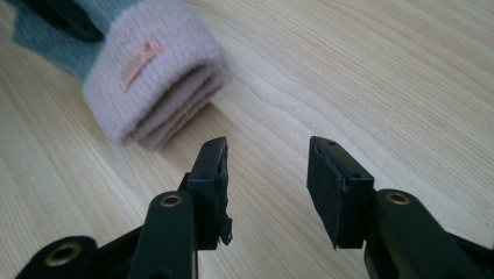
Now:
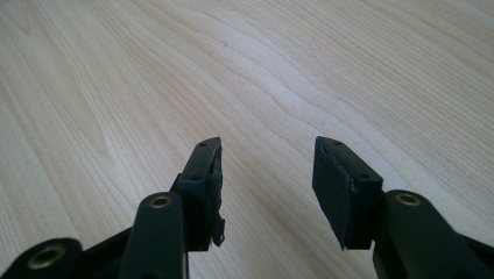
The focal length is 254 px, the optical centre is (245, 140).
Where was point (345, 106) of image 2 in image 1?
[312, 93]
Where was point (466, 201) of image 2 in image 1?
[412, 167]
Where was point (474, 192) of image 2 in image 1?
[419, 159]
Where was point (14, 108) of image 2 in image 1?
[20, 104]
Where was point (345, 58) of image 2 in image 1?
[312, 53]
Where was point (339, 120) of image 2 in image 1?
[307, 104]
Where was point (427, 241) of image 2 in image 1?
on the gripper
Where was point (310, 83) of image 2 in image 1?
[282, 74]
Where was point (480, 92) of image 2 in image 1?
[424, 78]
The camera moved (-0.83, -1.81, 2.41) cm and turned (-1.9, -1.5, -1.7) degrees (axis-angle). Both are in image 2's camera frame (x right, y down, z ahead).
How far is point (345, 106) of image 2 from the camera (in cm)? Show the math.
Match in image 1: (312, 93)
Lens distortion: small
With the camera's turn undone = (312, 93) rotated by (1.9, 1.5, 1.7) degrees = (321, 86)
Parallax in x = 321 - 345 = -24 px
Pixels from centre = 321 - 245 = 76 px
Depth = (focal length * move right - pixels from centre * move ahead) / parallax = (254 * (-0.83) - 76 * 2.41) / (-24) = (-210.82 - 183.16) / (-24) = -393.98 / (-24) = 16.4 cm
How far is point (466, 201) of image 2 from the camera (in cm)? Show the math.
Match in image 1: (412, 167)
Lens distortion: small
With the camera's turn undone = (412, 167) rotated by (1.9, 1.5, 1.7) degrees = (420, 164)
Parallax in x = 420 - 466 = -46 px
Pixels from centre = 420 - 245 = 175 px
Depth = (focal length * move right - pixels from centre * move ahead) / parallax = (254 * (-0.83) - 175 * 2.41) / (-46) = (-210.82 - 421.75) / (-46) = -632.57 / (-46) = 13.8 cm
